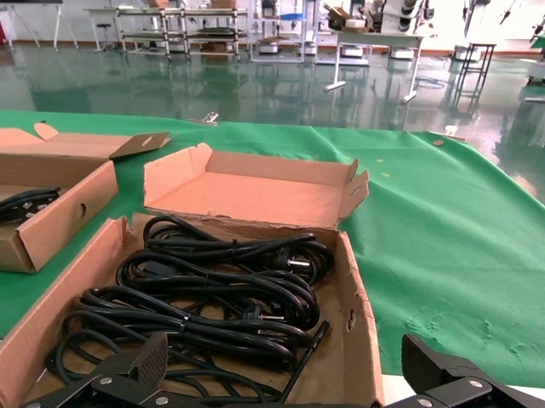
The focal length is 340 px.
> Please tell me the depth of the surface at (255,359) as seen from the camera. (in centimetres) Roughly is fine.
Roughly 26 centimetres.
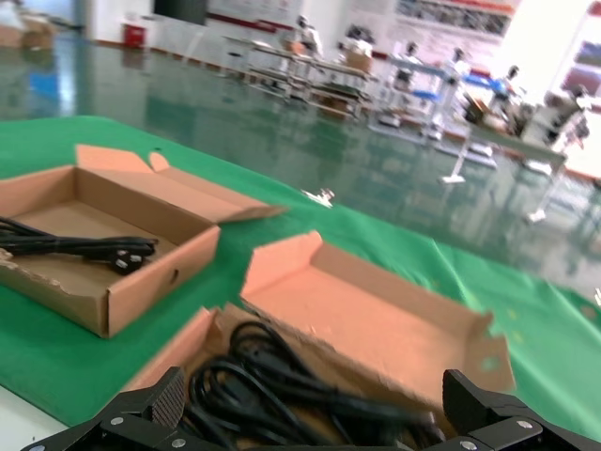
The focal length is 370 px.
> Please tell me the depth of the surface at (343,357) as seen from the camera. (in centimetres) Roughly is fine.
Roughly 34 centimetres.
